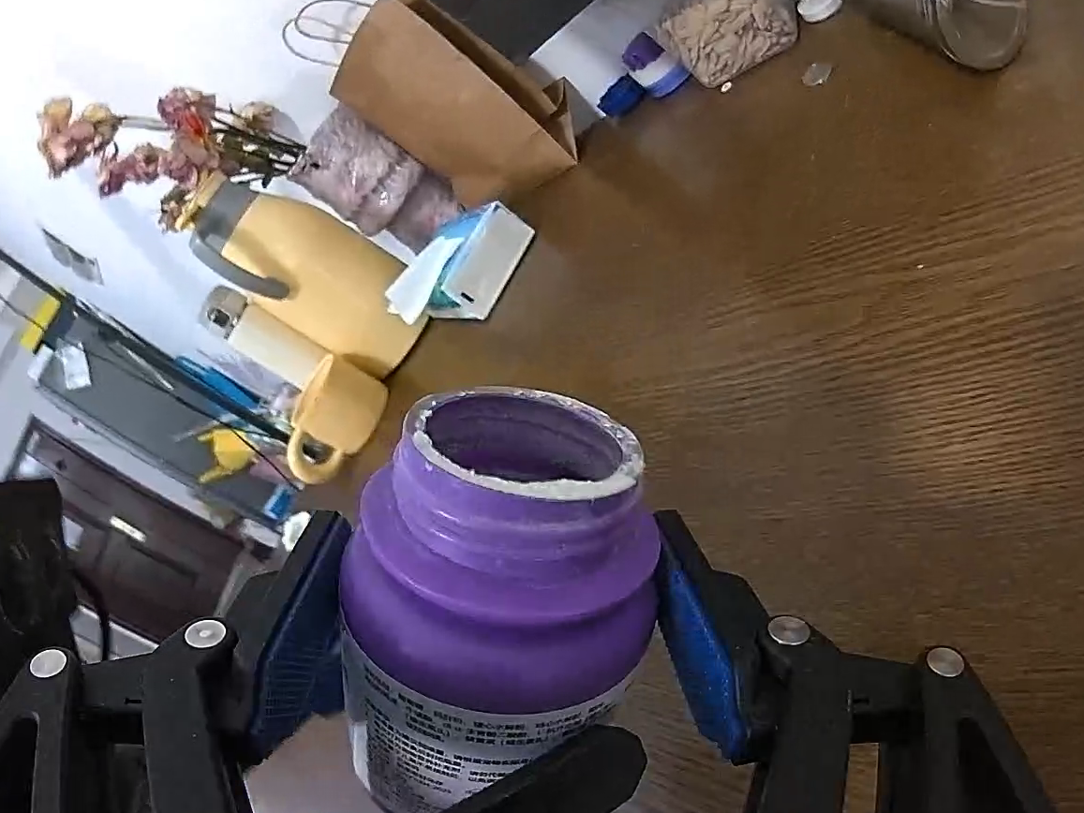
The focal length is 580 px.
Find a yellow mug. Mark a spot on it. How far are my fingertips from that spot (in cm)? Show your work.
Where the fingertips would meet: at (502, 525), depth ≈ 12.9 cm
Yellow mug: at (341, 405), depth ≈ 59.9 cm
Ahead = object depth - fingertip depth = 59.9 - 12.9 = 47.0 cm
Right of the fingertips ≈ -16.8 cm
Down from the fingertips ≈ 0.4 cm
Distance = √(ahead² + right² + down²) = √(47.0² + (-16.8)² + 0.4²) = 49.9 cm
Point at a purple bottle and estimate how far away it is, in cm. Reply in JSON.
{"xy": [497, 591], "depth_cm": 7.9}
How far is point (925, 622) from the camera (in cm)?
12.1
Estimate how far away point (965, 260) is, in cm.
16.2
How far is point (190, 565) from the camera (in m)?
3.593
